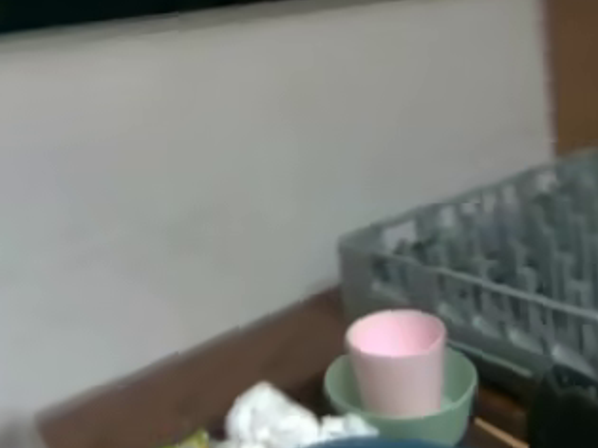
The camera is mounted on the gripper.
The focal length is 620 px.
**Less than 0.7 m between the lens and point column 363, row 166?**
no

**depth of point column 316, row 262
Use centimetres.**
roughly 83.1 cm

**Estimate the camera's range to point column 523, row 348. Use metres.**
roughly 0.523 m

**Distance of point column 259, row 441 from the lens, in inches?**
roughly 18.7 in

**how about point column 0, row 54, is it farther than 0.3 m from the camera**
yes

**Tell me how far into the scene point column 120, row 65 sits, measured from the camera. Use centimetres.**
roughly 64.2 cm

